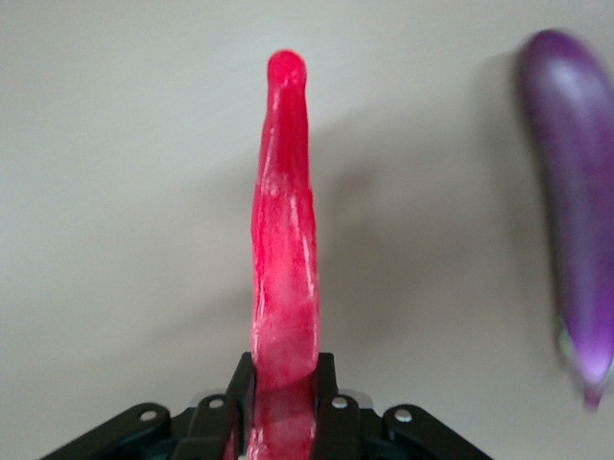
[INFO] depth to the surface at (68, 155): 22.6 cm
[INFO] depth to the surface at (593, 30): 21.1 cm
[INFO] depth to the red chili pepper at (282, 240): 12.7 cm
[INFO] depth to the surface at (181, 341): 26.2 cm
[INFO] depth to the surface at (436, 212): 23.7 cm
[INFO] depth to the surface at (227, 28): 20.6 cm
